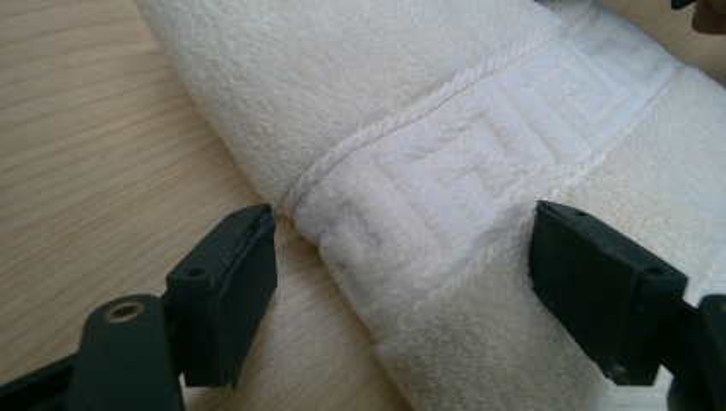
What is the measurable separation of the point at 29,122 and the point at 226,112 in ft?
0.255

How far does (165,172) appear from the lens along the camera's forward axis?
119mm

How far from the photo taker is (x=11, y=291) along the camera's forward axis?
0.310 ft

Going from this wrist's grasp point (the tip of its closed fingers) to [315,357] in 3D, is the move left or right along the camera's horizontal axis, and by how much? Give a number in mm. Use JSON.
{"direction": "left", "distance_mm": 23}

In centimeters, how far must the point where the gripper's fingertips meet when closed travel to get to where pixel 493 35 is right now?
6.9

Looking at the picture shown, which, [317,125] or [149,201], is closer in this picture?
[317,125]

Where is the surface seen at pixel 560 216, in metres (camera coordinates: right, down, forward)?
(0.045, 0.002, 0.084)

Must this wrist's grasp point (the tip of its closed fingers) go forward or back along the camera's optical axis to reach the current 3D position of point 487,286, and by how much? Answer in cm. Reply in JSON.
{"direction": "back", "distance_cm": 3.1}

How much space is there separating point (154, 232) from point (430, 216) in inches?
3.19

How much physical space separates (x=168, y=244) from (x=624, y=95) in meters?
0.166

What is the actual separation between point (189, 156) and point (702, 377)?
0.447ft

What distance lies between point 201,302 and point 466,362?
5.4 centimetres

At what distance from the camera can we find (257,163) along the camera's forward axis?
0.090m

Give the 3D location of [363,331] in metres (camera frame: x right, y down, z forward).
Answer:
(0.000, 0.037, 0.109)

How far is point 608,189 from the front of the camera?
0.345ft

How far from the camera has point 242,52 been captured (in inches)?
3.53

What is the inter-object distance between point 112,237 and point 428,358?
0.093 m

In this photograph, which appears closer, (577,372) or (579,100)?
(577,372)

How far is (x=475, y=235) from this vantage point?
0.283 feet

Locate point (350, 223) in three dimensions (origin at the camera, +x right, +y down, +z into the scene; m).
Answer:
(-0.003, 0.004, 0.084)

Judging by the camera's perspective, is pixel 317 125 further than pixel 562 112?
No

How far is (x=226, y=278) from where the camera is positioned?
0.069m

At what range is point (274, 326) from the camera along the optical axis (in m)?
0.104

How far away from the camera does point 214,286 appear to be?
6.4 centimetres

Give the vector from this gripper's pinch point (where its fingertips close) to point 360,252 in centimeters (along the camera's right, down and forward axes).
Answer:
(-1.0, 0.3, -3.1)

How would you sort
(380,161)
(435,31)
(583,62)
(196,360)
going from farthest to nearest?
(583,62)
(435,31)
(380,161)
(196,360)

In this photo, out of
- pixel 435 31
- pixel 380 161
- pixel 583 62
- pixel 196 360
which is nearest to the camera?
pixel 196 360
